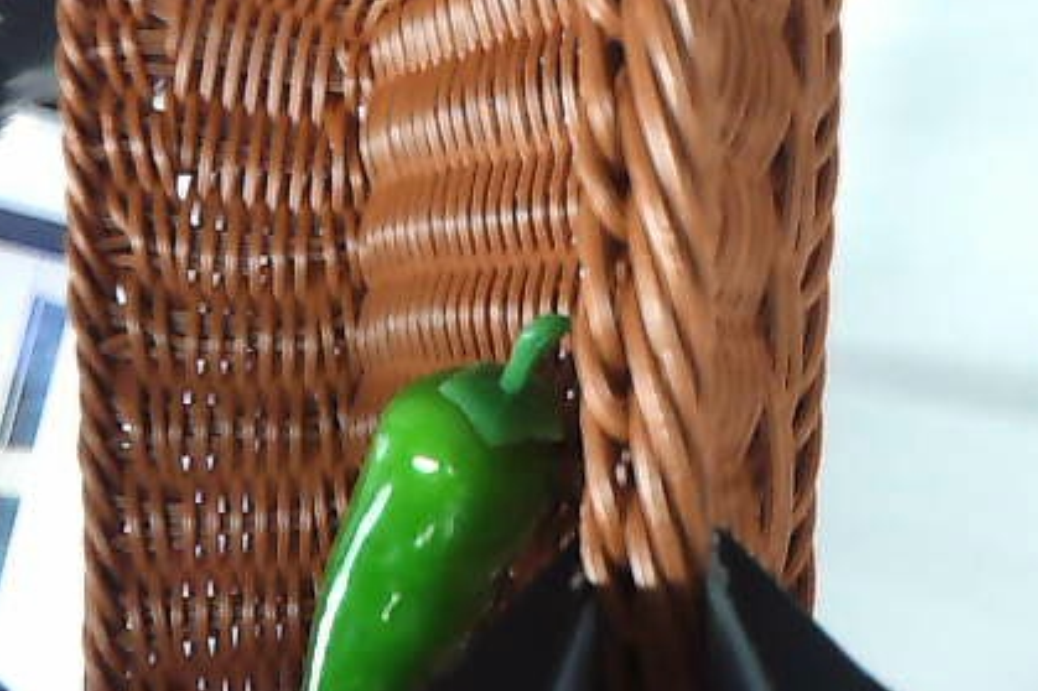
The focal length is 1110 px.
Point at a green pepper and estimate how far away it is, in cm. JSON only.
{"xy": [422, 553], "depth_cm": 19.1}
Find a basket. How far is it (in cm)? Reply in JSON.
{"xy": [263, 256], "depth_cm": 26.4}
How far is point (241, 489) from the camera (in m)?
0.26
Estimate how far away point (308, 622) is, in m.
0.26
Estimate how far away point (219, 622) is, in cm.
25.3
